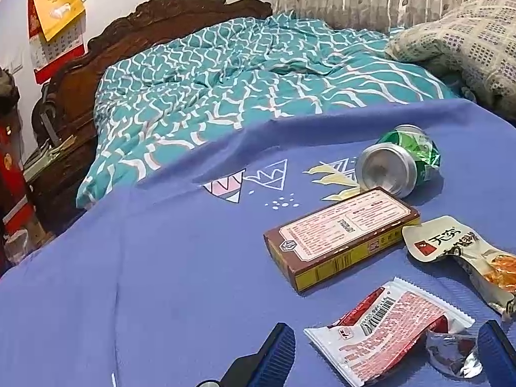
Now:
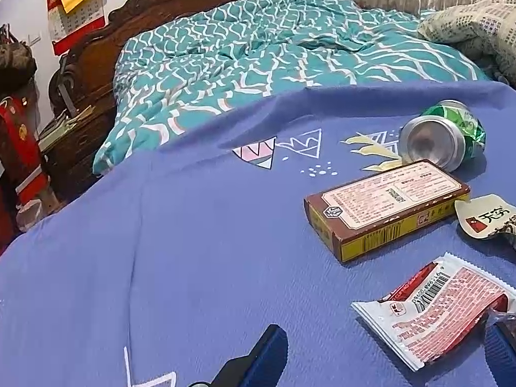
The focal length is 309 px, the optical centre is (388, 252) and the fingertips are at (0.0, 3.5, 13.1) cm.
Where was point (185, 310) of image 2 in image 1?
[165, 338]
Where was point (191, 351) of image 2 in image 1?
[171, 374]
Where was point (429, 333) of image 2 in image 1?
[374, 354]
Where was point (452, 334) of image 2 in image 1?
[391, 355]
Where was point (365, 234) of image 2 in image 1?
[316, 265]
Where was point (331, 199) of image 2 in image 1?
[287, 233]
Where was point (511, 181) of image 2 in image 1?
[469, 198]
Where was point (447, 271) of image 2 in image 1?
[393, 295]
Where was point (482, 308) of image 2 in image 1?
[420, 330]
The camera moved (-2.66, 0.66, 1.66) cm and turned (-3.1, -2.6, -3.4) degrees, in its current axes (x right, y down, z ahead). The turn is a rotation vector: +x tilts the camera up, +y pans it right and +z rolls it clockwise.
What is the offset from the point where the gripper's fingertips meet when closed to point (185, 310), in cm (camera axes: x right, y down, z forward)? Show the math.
Same point in image 1: (165, 338)
Lens distortion: too large to triangulate
Estimated depth ≈ 17.8 cm
Right of the camera ≈ -14.0 cm
Down from the camera ≈ 4.1 cm
Offset = (right, down, depth) - fingertips = (-14.0, 4.1, 17.8) - (0.0, 3.5, 13.1) = (-14.0, 0.6, 4.7) cm
Would closing now pinch that exact spot? no
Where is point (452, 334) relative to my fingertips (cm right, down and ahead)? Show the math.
Same point in image 1: (391, 355)
Lens distortion: small
Corrected for the turn = (391, 355) rotated by (3.1, 2.6, 3.4) degrees = (399, 337)
Parallax in x = 399 - 452 = -53 px
Pixels from centre = 399 - 388 = 11 px
Depth = (focal length · move right - pixels from centre · move ahead) / parallax = (309 · (-2.66) - 11 · 1.66) / (-53) = (-821.94 - 18.26) / (-53) = -840.2 / (-53) = 15.9 cm
Right of the camera ≈ 3.4 cm
Down from the camera ≈ 4.4 cm
Offset = (right, down, depth) - fingertips = (3.4, 4.4, 15.9) - (0.0, 3.5, 13.1) = (3.4, 0.9, 2.8) cm
Would closing now pinch that exact spot? no
